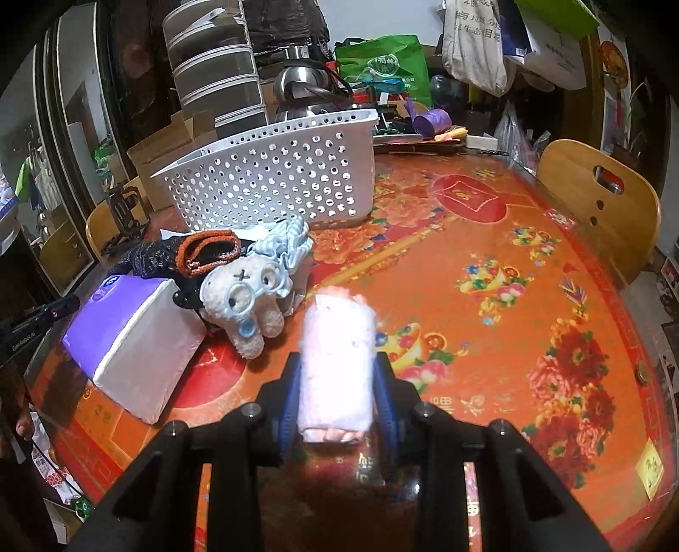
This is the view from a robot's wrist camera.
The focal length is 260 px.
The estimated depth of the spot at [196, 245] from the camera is 6.5 in.
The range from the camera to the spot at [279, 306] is 7.5 in.
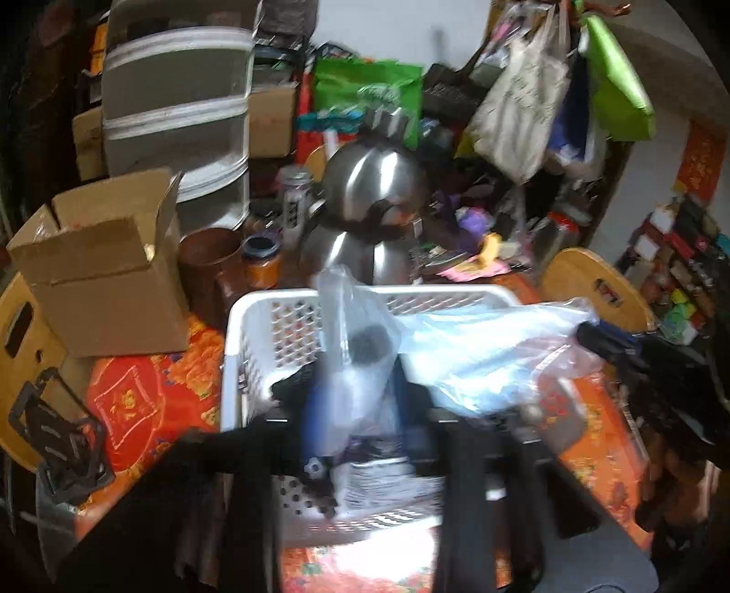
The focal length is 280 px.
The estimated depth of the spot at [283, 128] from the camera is 26.7 in.
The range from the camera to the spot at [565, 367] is 6.3 in.
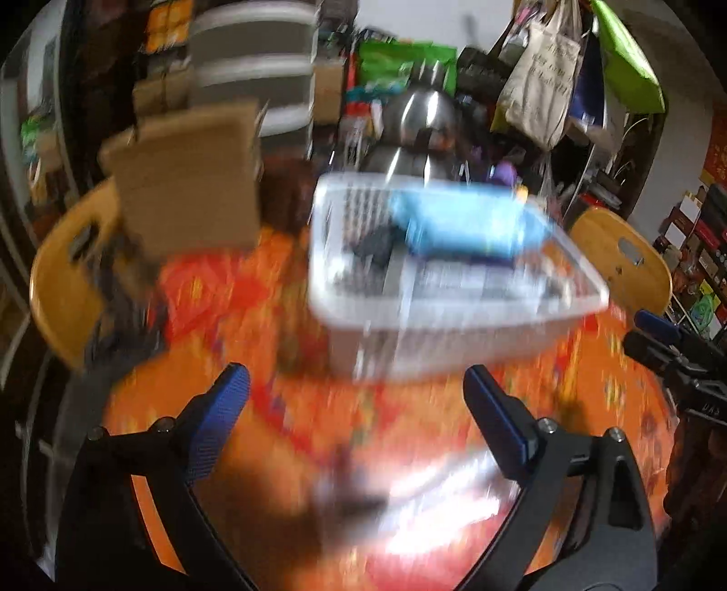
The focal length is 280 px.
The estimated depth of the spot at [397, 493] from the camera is 7.6 in.
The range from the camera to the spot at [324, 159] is 18.6 in.
